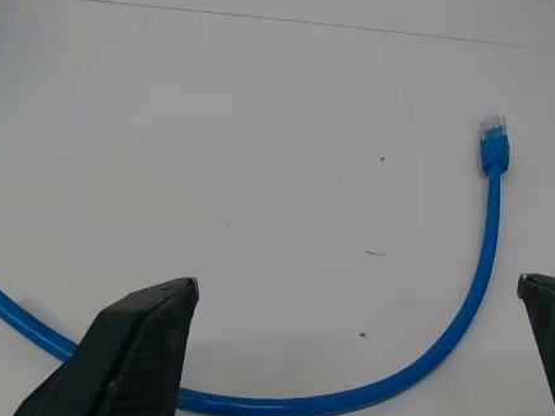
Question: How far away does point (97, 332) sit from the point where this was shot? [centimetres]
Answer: Roughly 7.2 cm from the viewpoint.

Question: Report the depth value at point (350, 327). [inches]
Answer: About 6.3 in.

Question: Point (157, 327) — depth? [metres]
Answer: Looks like 0.079 m.

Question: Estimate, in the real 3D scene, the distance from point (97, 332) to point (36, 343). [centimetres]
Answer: Estimated: 7.6 cm.

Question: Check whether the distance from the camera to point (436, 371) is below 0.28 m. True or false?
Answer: True

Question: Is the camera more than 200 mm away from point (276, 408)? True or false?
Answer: False

